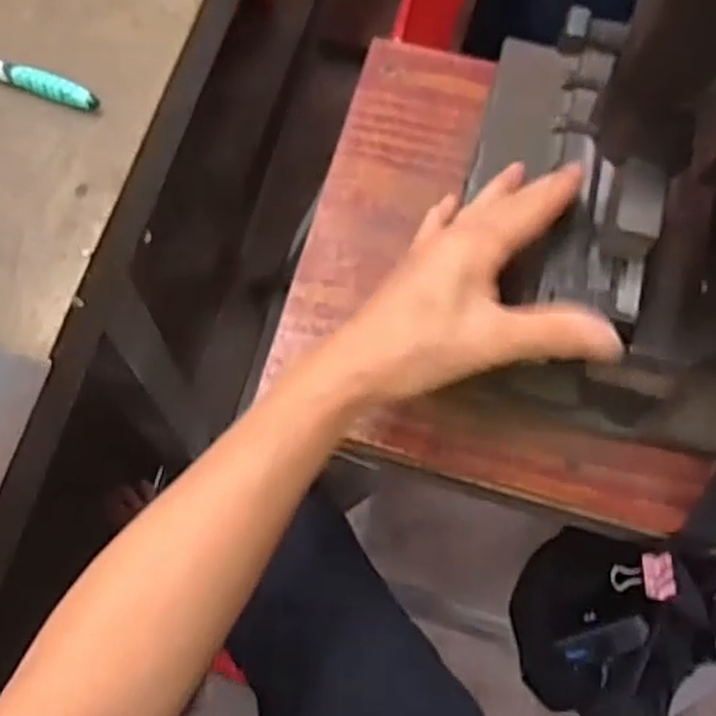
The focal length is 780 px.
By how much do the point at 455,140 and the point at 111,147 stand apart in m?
0.236

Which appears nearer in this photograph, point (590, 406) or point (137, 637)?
point (137, 637)

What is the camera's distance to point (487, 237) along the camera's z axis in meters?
0.368

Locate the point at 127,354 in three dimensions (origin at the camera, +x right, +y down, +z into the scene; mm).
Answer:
(-183, -2, 600)

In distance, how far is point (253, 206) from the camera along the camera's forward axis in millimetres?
1109

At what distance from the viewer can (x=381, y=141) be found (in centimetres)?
55.4

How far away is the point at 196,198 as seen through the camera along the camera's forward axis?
1156 mm

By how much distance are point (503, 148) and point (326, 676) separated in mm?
357

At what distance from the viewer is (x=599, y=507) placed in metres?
0.480

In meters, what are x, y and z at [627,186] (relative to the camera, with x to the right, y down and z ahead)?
(0.118, -0.076, 0.358)

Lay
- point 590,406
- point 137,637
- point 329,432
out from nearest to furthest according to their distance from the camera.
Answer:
point 137,637 → point 329,432 → point 590,406

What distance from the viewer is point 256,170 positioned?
3.680 feet

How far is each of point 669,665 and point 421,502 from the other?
534mm

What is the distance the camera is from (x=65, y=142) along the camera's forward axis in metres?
0.495

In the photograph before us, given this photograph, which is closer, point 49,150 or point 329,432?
point 329,432

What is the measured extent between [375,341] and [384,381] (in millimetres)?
18

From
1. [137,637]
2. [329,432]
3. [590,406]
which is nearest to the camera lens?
[137,637]

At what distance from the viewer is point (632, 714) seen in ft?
1.766

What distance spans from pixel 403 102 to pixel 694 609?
389 millimetres

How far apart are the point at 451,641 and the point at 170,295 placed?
0.602m

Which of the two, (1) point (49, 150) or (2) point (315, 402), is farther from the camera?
(1) point (49, 150)

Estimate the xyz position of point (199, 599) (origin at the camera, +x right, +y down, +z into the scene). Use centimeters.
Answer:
(-6.9, 10.4, 32.9)

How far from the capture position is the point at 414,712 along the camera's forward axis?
0.517 meters
